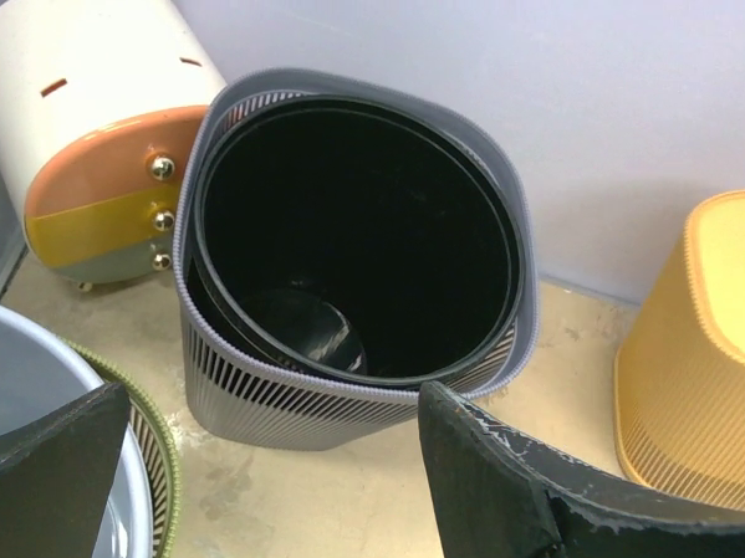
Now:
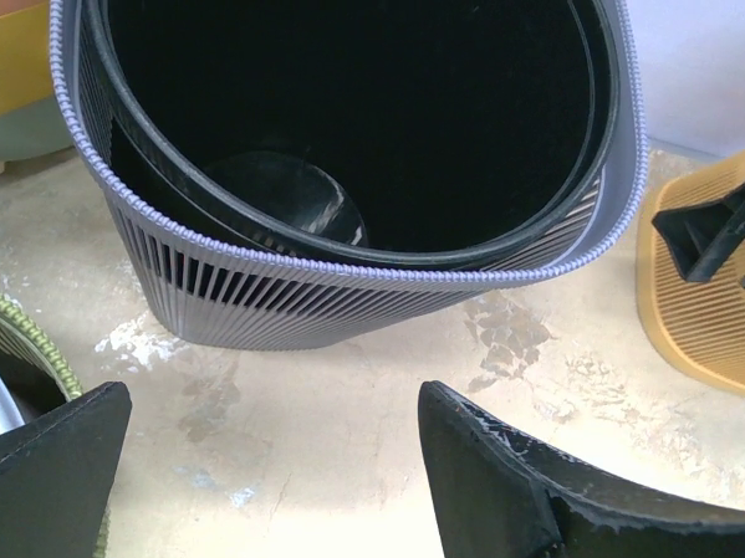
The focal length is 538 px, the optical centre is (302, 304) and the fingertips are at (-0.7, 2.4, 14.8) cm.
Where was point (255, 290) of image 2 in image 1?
[275, 393]
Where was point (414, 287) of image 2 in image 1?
[396, 401]
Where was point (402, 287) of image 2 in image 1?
[386, 400]
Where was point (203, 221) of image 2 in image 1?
[239, 339]
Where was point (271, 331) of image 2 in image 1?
[283, 429]
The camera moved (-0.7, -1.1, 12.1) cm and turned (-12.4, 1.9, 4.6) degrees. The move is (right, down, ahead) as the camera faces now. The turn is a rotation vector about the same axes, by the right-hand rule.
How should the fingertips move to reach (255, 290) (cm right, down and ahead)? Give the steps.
Same point in image 1: (275, 393)
Lens distortion: small
Without the rotation = (275, 393) rotated by (12.4, -1.9, -4.6) degrees = (260, 278)
Disparity in y = 278 − 290 = -12 px
Pixels from centre = 278 − 304 = -26 px
Depth = (focal length × move down − pixels from centre × move ahead) ÷ disparity = (538 × (-1.1) − (-26) × 12.1) ÷ (-12) = (-591.8 − (-314.6)) ÷ (-12) = -277.2 ÷ (-12) = 23.1 cm
Right of the camera = (x − centre x) × depth ÷ focal length = (255 − 302) × 23.1 ÷ 538 = -2.0 cm
Down from the camera = (y − centre y) × depth ÷ focal length = (290 − 304) × 23.1 ÷ 538 = -0.6 cm
Offset = (right, down, depth) − fingertips = (-2.0, -0.6, 23.1) − (-0.7, 2.4, 14.8) = (-1.3, -3.0, 8.3) cm
Would the fingertips close on that exact spot? no
